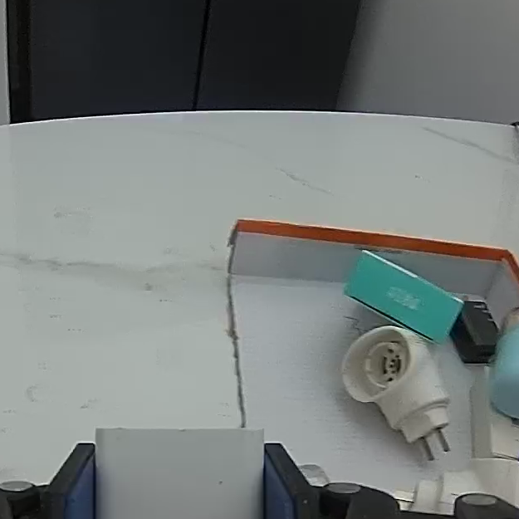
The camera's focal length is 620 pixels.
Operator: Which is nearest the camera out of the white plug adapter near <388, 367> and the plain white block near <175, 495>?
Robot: The plain white block, by the look of it.
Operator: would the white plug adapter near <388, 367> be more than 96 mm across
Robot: nope
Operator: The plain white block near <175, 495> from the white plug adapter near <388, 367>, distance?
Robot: Looks like 277 mm.
